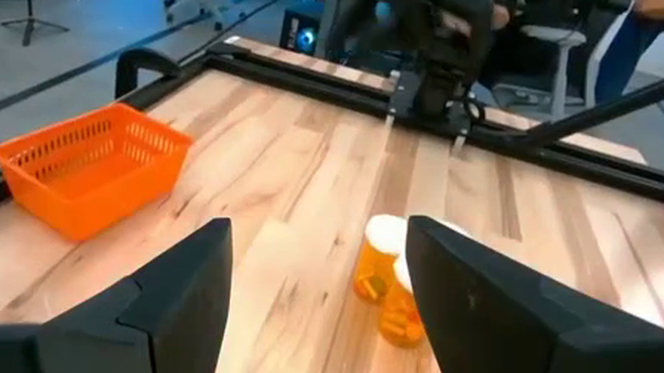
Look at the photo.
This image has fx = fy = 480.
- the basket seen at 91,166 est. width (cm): 15.1
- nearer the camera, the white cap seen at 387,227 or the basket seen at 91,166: white cap
